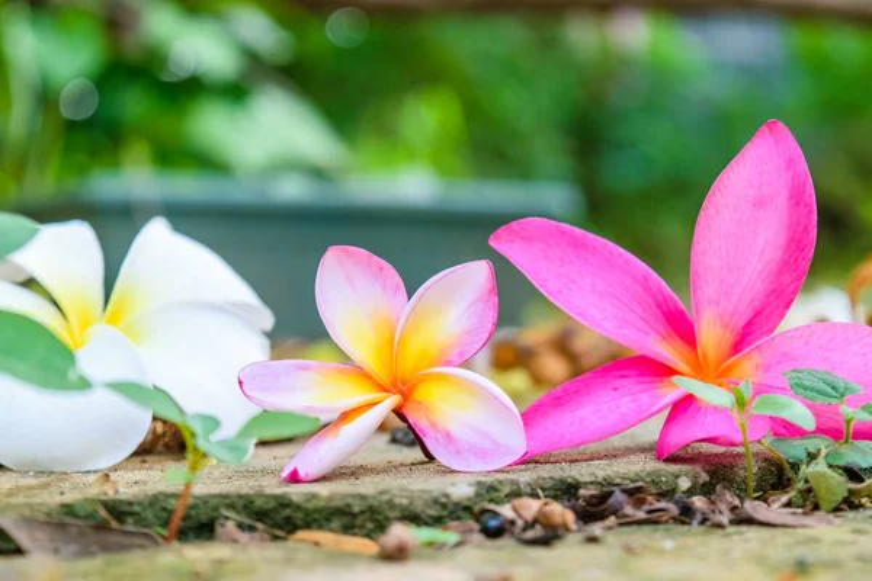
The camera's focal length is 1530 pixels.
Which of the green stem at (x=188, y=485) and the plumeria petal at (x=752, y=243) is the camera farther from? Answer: the plumeria petal
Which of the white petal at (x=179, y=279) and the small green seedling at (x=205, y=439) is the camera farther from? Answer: the white petal
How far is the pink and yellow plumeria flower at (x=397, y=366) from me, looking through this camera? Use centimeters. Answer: approx. 34cm
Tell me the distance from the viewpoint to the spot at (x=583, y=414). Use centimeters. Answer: approx. 34cm
